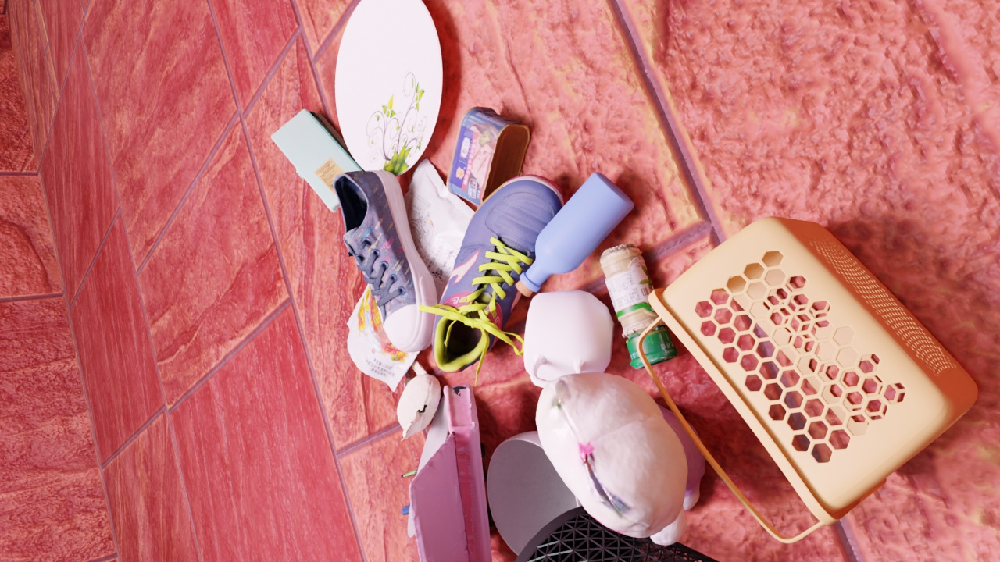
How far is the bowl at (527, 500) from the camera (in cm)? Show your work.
Edges: (498, 445), (544, 525)
Actual size: about 9.4 cm
Size in pixels = sqrt((544 - 498)^2 + (525 - 445)^2) = 92 px
Focal length: about 720 px
Distance = focal length * actual size / size in pixels = 720 * 9.4 / 92 = 73.6 cm
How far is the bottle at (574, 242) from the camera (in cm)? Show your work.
Edges: (617, 186), (520, 292)
Actual size: about 13.3 cm
Size in pixels = sqrt((617 - 520)^2 + (292 - 186)^2) = 144 px
Distance = focal length * actual size / size in pixels = 720 * 13.3 / 144 = 66.5 cm
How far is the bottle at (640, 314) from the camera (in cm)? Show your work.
Edges: (618, 245), (654, 364)
Actual size: about 11.2 cm
Size in pixels = sqrt((654 - 618)^2 + (364 - 245)^2) = 124 px
Distance = focal length * actual size / size in pixels = 720 * 11.2 / 124 = 65.0 cm
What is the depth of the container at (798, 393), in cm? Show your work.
Edges: (695, 262), (882, 484)
Actual size: about 20.3 cm
Size in pixels = sqrt((882 - 695)^2 + (484 - 262)^2) = 290 px
Distance = focal length * actual size / size in pixels = 720 * 20.3 / 290 = 50.4 cm
